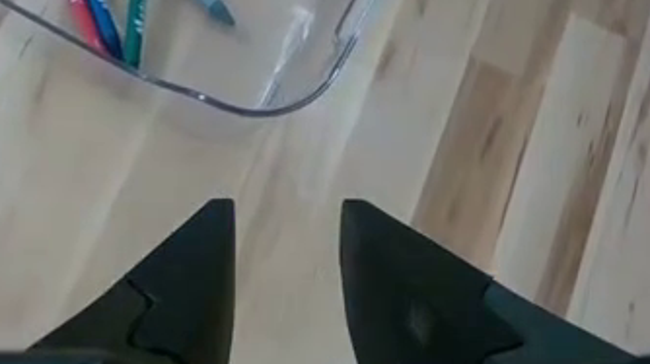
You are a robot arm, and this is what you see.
distance left right from fingers to the red crayon? [inches]
Answer: 3.4in to the left
